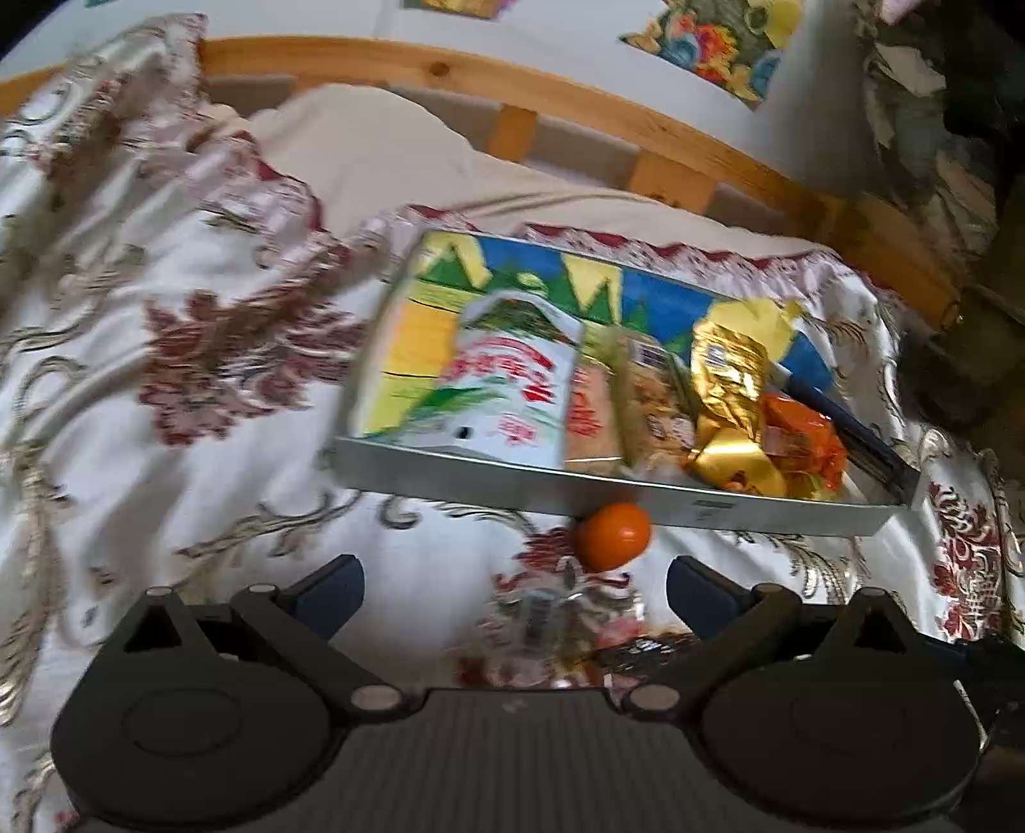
In the real world, how wide is the ball at pixel 614,536? Measure in millimeters. Number only.
Answer:
36
